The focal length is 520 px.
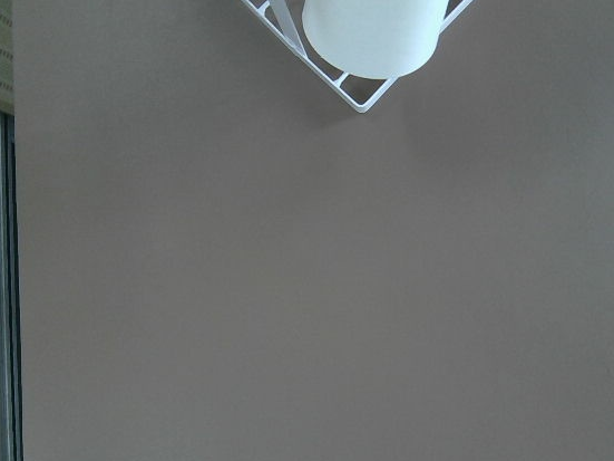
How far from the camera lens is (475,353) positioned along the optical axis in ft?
1.110

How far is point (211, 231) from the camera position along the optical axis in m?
0.374

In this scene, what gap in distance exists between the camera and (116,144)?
389mm

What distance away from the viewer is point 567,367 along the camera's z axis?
1.077ft

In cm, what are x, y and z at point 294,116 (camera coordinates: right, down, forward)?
(-0.9, -8.0, 36.6)

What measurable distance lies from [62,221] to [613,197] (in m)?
0.385

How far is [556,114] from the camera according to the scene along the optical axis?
335 millimetres

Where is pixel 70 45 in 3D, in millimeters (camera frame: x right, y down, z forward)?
(-179, -141, 402)

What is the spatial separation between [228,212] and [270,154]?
51 millimetres

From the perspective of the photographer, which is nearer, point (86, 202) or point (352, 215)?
point (352, 215)

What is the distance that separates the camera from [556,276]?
331 millimetres

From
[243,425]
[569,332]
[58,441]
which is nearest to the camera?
[569,332]

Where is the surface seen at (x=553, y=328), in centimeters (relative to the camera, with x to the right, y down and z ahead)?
(16.0, 6.4, 33.1)

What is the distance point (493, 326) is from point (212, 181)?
8.58 inches

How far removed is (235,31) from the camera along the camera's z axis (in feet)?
1.237

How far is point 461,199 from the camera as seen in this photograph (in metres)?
0.343

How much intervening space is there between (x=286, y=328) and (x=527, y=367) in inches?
6.36

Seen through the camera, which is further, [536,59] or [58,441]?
[58,441]

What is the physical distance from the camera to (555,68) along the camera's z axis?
335 millimetres

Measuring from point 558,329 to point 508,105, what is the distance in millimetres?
150

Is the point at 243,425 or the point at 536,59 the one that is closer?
the point at 536,59

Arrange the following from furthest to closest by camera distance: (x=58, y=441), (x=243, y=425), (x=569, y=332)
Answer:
(x=58, y=441) → (x=243, y=425) → (x=569, y=332)

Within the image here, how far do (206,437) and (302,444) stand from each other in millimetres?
68
